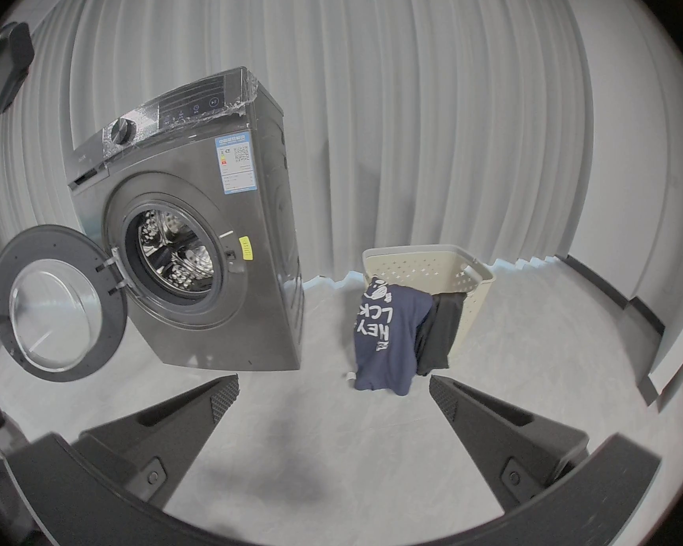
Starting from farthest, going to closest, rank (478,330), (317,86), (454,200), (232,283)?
1. (454,200)
2. (478,330)
3. (317,86)
4. (232,283)

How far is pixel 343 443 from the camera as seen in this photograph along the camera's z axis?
18.39 inches

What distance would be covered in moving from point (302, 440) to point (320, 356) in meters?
0.307

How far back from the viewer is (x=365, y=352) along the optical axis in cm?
55.1

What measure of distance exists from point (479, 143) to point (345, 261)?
0.954 metres

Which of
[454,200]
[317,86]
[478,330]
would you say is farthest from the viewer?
[454,200]

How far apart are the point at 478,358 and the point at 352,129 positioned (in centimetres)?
108.6

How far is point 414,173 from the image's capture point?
2.885 feet

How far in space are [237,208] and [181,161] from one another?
0.501 feet

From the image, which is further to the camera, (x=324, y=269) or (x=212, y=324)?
(x=324, y=269)

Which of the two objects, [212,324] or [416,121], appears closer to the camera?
[212,324]

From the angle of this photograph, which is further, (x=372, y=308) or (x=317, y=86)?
(x=317, y=86)

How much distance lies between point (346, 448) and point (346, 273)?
86.9 cm

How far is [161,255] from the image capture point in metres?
0.608

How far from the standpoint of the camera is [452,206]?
3.232ft

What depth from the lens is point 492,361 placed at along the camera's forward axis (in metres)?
0.658

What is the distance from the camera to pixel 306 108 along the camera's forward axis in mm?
730

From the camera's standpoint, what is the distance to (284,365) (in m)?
0.640

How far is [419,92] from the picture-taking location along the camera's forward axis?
67.6cm

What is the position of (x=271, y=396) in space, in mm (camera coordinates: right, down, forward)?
(-224, 406, 586)

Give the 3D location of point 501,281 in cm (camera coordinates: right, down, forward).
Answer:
(102.1, 5.1, 112.0)

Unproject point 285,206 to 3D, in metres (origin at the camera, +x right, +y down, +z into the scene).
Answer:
(-0.168, -0.201, 0.588)

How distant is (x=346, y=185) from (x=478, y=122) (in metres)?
0.749
